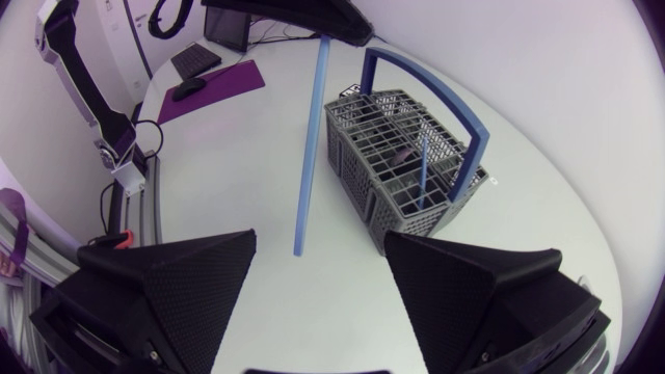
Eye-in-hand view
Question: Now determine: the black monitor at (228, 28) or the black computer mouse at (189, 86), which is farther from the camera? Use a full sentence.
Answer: From the camera's viewpoint, the farther of the black monitor at (228, 28) and the black computer mouse at (189, 86) is the black monitor.

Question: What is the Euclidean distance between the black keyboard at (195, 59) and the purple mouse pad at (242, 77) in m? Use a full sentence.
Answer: The straight-line distance between the black keyboard at (195, 59) and the purple mouse pad at (242, 77) is 0.363 metres.

